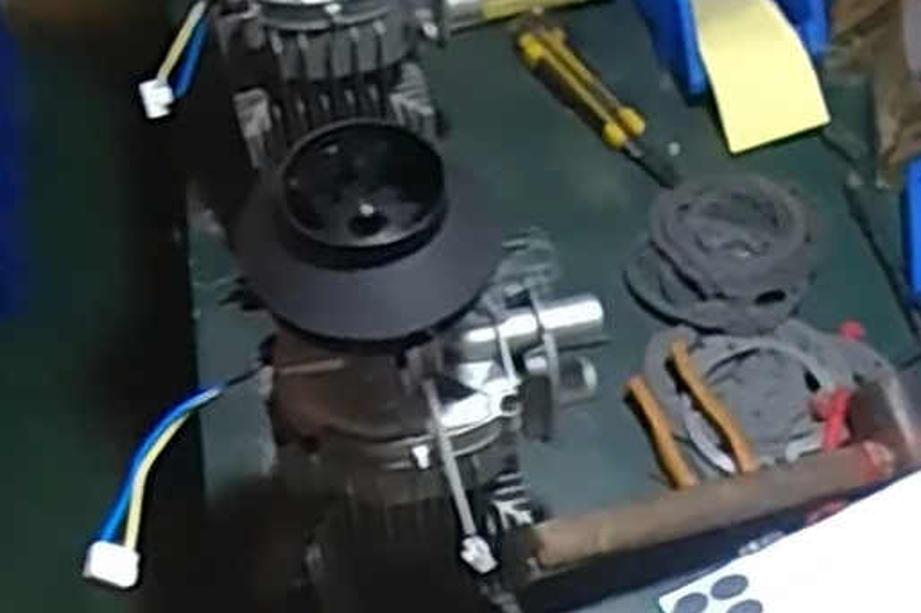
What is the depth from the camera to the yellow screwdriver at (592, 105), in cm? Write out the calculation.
Opposite edges: (519, 20), (671, 187)
Physical size parallel to the image plane: about 17.1 cm
Size in pixels = sqrt((671 - 519)^2 + (187 - 20)^2) = 226 px
Focal length: about 1280 px
Distance from the camera = focal length * physical size / size in pixels = 1280 * 17.1 / 226 = 96.8 cm
